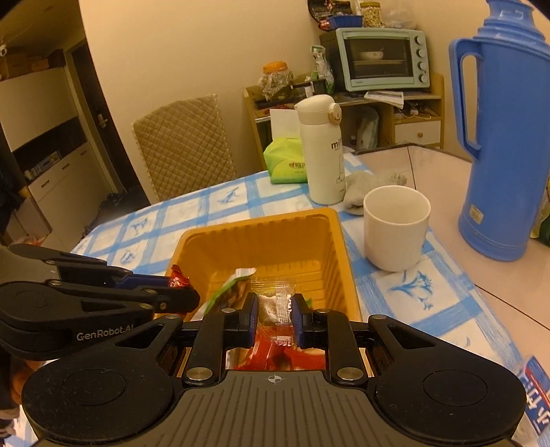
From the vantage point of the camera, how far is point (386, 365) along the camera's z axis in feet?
0.211

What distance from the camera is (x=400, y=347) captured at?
65 millimetres

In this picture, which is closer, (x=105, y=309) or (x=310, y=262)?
(x=105, y=309)

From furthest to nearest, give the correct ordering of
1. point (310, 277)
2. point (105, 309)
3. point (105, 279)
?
point (310, 277) > point (105, 279) > point (105, 309)

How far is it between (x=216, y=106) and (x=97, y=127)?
2477 millimetres

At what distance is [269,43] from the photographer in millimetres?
1006

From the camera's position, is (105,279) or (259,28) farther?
(259,28)

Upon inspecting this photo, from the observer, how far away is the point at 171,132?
1.050 m

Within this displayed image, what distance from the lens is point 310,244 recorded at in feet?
1.119

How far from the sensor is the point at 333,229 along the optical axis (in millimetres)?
294

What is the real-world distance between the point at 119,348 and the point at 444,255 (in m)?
0.368

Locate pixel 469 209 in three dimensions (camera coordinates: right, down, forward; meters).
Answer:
(0.281, -0.041, 0.293)

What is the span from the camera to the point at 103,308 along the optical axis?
101mm

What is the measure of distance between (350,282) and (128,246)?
47.1cm

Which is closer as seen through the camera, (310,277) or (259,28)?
(310,277)

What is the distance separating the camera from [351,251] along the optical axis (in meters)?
0.350

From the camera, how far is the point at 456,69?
190 millimetres

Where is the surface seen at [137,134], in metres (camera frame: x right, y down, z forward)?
(-0.642, -0.484, 1.009)

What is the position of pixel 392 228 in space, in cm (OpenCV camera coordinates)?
(12.5, -1.0, 25.4)

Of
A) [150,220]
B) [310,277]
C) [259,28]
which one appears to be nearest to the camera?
[310,277]

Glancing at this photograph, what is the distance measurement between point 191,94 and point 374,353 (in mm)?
1373

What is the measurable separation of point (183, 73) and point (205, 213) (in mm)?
988

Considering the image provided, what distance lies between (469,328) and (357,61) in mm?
1069
